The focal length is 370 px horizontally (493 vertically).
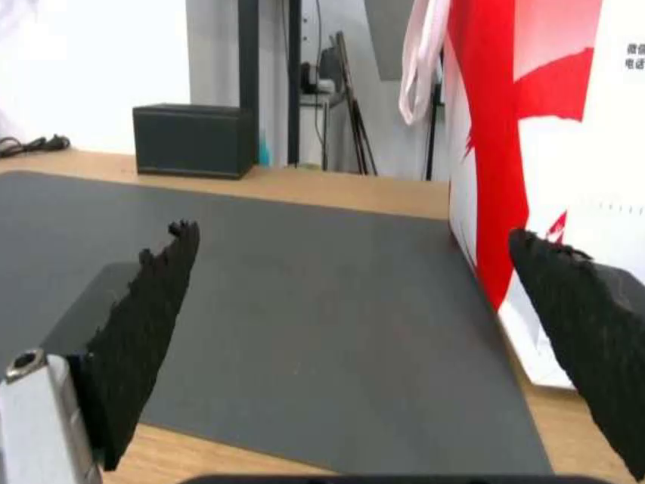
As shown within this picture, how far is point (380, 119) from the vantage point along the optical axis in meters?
2.932

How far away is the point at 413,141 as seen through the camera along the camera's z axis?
293.3 centimetres

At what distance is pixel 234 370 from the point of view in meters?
0.265

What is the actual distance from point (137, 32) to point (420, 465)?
2.804ft

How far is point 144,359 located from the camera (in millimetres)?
90

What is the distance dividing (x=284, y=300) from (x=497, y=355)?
0.593 feet

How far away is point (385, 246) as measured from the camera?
17.57 inches

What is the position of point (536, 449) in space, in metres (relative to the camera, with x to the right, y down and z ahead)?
(0.121, 0.088, 0.209)

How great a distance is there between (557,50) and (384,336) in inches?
7.34

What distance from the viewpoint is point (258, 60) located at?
2.944 ft

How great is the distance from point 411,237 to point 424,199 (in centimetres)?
17.8

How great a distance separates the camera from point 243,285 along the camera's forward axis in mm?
362

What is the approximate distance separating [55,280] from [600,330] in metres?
0.433

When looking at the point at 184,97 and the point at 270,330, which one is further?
the point at 184,97

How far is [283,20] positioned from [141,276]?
151.5 cm

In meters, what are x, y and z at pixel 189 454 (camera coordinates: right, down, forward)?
(-0.075, 0.089, 0.207)

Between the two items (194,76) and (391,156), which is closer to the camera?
(194,76)

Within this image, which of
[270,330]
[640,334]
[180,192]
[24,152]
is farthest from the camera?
[24,152]

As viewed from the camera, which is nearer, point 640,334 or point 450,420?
point 640,334

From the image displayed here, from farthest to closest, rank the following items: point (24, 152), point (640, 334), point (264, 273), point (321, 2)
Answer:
point (321, 2) → point (24, 152) → point (264, 273) → point (640, 334)

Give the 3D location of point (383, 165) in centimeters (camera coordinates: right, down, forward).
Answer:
(50.2, -46.8, 302.4)

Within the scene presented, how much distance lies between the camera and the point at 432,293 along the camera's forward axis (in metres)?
0.356

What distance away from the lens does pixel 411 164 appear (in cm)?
298.3
